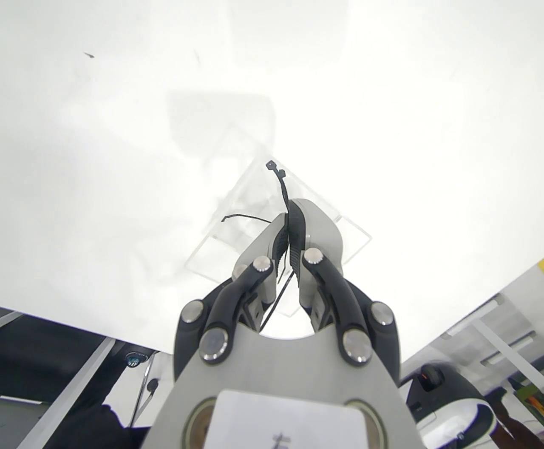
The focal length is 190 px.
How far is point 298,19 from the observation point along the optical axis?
0.373 ft

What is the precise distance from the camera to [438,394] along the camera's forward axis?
1.356 meters

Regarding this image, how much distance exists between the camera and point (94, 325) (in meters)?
0.189

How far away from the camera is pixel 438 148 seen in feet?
0.508

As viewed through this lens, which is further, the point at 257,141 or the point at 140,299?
the point at 140,299

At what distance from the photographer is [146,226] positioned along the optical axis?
0.514 feet

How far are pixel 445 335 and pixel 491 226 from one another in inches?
72.76

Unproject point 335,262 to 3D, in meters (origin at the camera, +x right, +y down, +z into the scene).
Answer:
(0.023, 0.026, 0.094)

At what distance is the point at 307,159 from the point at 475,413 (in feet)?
7.478

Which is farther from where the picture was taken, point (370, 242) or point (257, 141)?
point (370, 242)

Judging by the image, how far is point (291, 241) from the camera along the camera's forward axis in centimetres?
11.6

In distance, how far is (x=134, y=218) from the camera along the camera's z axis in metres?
0.153

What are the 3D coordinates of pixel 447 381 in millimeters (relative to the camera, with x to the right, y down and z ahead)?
(1194, 1286, 1417)

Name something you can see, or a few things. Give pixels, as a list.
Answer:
- zip tie (283, 191)
- clear sheet (354, 239)

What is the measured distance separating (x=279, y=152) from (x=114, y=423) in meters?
1.004

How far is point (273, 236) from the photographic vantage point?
0.106 m

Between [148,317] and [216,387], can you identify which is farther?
[148,317]

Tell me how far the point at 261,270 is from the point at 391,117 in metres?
0.143
